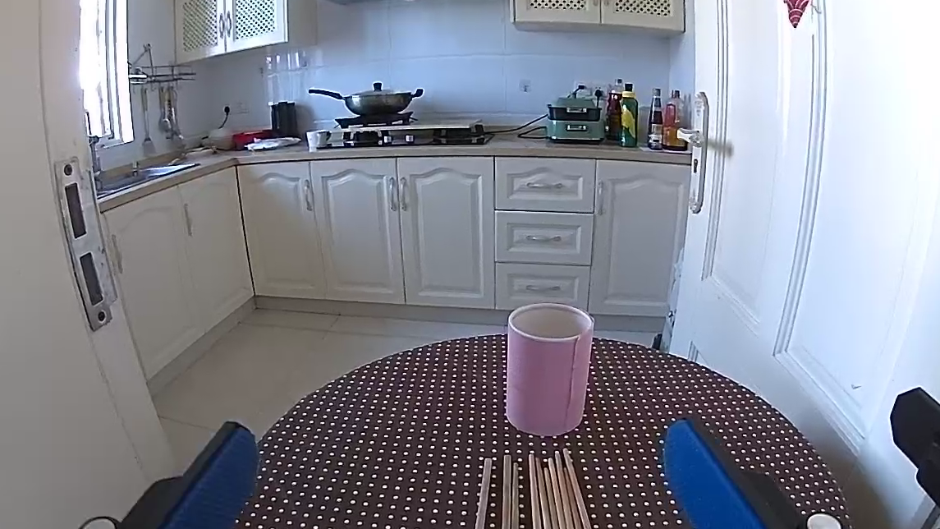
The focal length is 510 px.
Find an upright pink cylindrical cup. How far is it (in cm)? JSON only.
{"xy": [547, 379], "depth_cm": 44.9}
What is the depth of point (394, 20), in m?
2.271
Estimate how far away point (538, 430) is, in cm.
47.2
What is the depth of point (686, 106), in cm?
186.9
